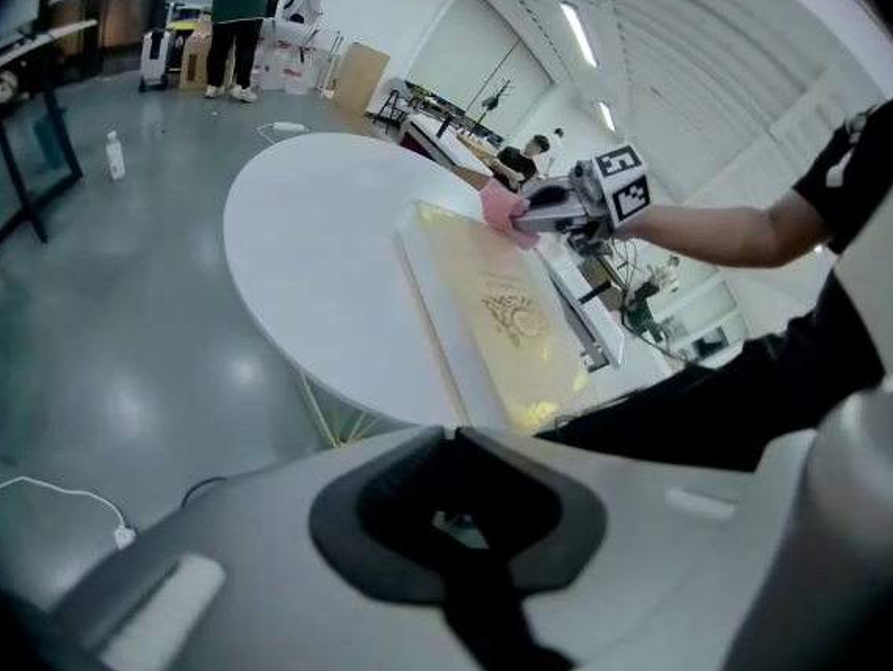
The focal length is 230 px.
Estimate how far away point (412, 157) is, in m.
0.425
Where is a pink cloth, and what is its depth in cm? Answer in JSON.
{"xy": [500, 206], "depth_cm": 28.2}
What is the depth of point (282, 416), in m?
0.638
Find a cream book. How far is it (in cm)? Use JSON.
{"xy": [508, 353], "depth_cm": 19.1}
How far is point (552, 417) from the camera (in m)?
0.179
